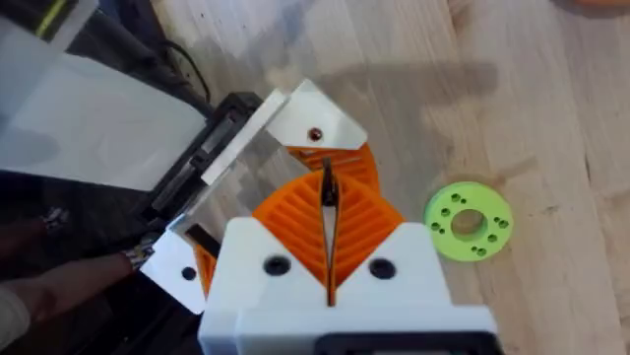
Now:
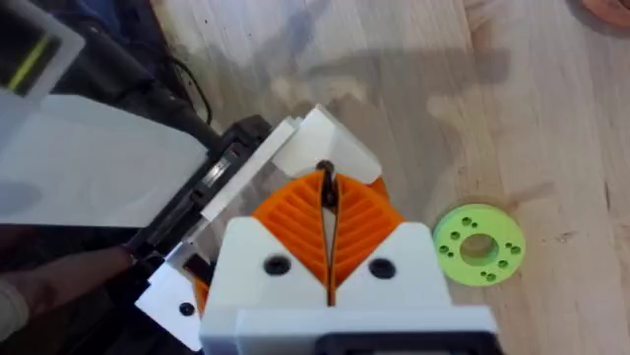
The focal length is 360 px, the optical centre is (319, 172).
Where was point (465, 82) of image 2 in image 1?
[448, 64]
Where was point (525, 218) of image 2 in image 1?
[511, 193]
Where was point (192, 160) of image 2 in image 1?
[191, 127]
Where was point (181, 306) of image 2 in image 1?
[184, 270]
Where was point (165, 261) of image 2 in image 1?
[169, 228]
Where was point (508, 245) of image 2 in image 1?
[496, 219]
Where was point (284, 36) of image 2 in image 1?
[277, 27]
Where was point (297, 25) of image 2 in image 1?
[289, 15]
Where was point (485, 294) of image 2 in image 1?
[477, 269]
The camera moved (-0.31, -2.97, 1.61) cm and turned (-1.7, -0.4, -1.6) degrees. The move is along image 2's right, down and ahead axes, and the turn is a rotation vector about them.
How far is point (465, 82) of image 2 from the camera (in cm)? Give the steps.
Match in image 1: (448, 64)
Lens distortion: small
Corrected for the turn = (448, 64) rotated by (1.7, 0.4, 1.6) degrees = (455, 56)
Disparity in y = 56 − 82 = -26 px
Pixels from centre = 56 − 172 = -116 px
Depth = (focal length × move down − pixels from centre × move ahead) / disparity = (360 × (-2.97) − (-116) × 1.61) / (-26) = (-1069.2 − (-186.76)) / (-26) = -882.44 / (-26) = 33.9 cm
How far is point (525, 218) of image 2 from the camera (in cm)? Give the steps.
Match in image 1: (511, 193)
Lens distortion: small
Corrected for the turn = (511, 193) rotated by (1.7, 0.4, 1.6) degrees = (513, 188)
Disparity in y = 188 − 218 = -30 px
Pixels from centre = 188 − 172 = 16 px
Depth = (focal length × move down − pixels from centre × move ahead) / disparity = (360 × (-2.97) − 16 × 1.61) / (-30) = (-1069.2 − 25.76) / (-30) = -1094.96 / (-30) = 36.5 cm
